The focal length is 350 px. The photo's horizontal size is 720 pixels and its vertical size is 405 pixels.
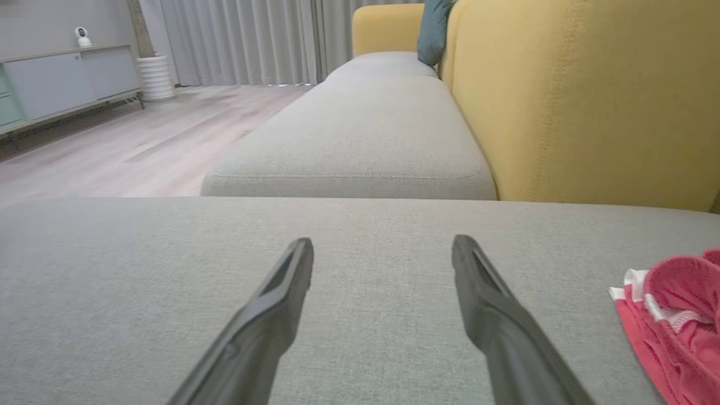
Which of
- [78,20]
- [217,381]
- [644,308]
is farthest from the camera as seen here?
[78,20]

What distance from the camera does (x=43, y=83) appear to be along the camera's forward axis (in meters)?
2.13

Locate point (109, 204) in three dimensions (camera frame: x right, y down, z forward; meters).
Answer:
(-0.337, 0.003, 0.476)

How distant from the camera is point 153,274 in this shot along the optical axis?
1.010 ft

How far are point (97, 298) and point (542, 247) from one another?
1.277ft

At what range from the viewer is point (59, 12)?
2576mm

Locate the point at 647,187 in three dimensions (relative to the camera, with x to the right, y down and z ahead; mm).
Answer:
(425, -23, 483)

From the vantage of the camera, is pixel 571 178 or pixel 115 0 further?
pixel 115 0

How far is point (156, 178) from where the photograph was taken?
1559 millimetres

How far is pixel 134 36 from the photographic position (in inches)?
121.71

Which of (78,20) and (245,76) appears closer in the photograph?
(78,20)

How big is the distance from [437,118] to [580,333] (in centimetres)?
70.1

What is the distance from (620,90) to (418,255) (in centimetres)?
36.9

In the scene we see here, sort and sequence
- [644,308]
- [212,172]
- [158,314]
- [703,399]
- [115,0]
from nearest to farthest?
1. [703,399]
2. [644,308]
3. [158,314]
4. [212,172]
5. [115,0]

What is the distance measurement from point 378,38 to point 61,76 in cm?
211.6

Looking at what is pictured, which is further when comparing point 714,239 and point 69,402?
point 714,239

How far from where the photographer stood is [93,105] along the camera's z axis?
2.48 meters

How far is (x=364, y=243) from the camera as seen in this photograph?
1.089 feet

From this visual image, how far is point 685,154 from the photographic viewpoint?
0.46 m

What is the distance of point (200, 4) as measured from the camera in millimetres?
3587

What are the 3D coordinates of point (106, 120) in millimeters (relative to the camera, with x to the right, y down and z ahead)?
(-1890, -607, 2654)

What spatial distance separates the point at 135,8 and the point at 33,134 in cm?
138.0

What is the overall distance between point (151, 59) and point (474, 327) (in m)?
3.72
